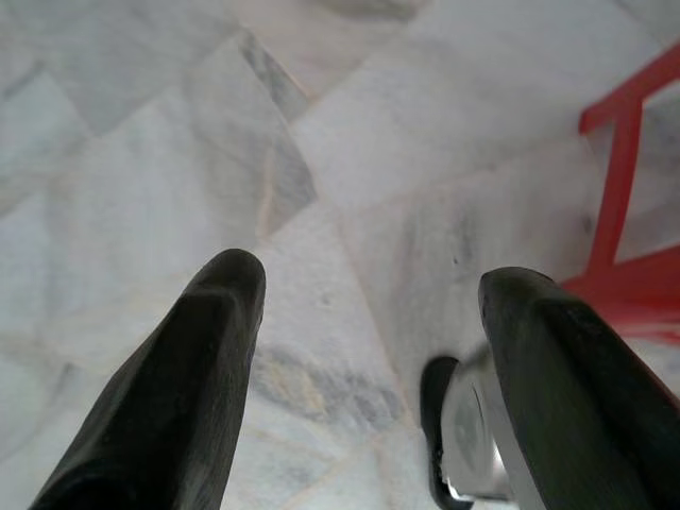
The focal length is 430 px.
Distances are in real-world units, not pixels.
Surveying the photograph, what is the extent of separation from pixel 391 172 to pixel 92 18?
2.222 feet

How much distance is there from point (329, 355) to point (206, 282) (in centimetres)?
55.9

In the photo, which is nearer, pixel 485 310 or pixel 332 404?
pixel 485 310

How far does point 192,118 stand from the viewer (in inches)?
28.90

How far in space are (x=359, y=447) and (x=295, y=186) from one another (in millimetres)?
395

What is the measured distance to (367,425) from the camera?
0.601 m

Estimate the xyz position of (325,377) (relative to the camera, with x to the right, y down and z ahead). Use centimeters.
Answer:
(-2.0, 18.0, 61.8)

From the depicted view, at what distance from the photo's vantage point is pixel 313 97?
0.691 meters

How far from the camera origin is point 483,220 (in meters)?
0.628

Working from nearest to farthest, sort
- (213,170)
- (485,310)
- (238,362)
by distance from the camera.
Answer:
1. (238,362)
2. (485,310)
3. (213,170)

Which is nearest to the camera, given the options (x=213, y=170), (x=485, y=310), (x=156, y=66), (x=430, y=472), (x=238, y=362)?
(x=238, y=362)

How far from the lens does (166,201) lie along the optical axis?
2.328ft

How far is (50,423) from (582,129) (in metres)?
0.926

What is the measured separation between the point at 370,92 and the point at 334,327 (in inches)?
14.63

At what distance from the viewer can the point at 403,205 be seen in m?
0.645

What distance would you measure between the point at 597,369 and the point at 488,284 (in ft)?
0.138

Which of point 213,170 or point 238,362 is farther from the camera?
point 213,170

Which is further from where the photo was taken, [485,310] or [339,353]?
[339,353]

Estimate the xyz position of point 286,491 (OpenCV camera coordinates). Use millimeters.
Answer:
(-75, 336, 601)

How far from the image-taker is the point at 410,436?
59.1cm

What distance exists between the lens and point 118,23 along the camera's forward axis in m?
0.825

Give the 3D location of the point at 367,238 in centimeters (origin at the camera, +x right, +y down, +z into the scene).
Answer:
(4.1, -2.2, 64.3)

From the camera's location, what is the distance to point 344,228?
0.649 metres
